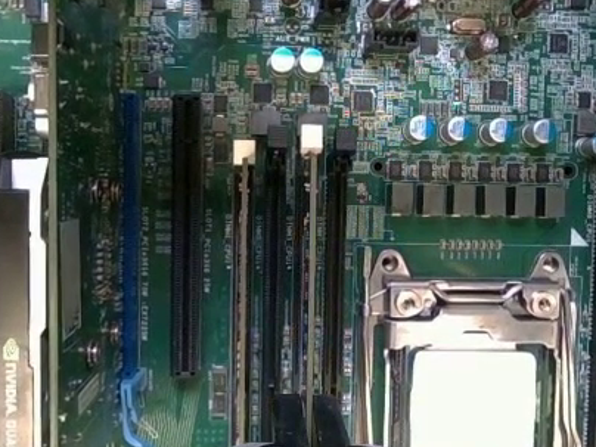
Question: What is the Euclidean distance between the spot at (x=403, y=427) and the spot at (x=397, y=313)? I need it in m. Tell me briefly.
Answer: About 0.038 metres.

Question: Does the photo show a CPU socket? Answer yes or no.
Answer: Yes

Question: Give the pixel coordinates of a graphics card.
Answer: (x=19, y=362)

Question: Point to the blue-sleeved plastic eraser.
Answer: This photo doesn't show any blue-sleeved plastic eraser.

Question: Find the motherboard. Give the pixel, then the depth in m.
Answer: (x=486, y=67), 0.200 metres

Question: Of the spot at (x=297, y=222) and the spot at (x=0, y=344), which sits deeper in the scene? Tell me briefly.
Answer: The spot at (x=297, y=222), it's more distant.

